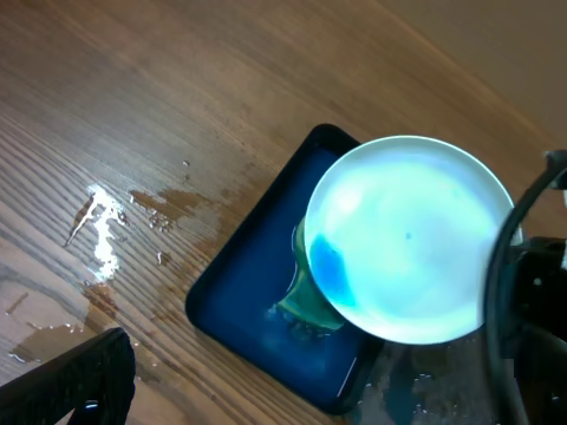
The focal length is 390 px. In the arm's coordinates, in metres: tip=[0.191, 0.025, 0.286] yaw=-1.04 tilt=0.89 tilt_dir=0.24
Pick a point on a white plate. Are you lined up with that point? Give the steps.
White plate: at (410, 202)
Spot straight below the gripper: (216, 361)
Error right in the image ≈ 0.135 m
Error up in the image ≈ 0.128 m
Image right, in the arm's axes = (cos(yaw), sin(yaw)) = (cos(-1.04), sin(-1.04)) = (0.506, -0.862)
Image up, in the arm's axes = (-sin(yaw), cos(yaw)) = (0.862, 0.506)
Move = error right * image right + error up * image up = 0.135 * (0.506, -0.862) + 0.128 * (0.862, 0.506) = (0.179, -0.052) m
New position = tip + move = (0.191, 0.025) + (0.179, -0.052) = (0.370, -0.027) m
Length of the move = sqrt(0.179^2 + (-0.052)^2) = 0.186 m
Lined up (within 0.02 m)? 0.186 >= 0.02, so no
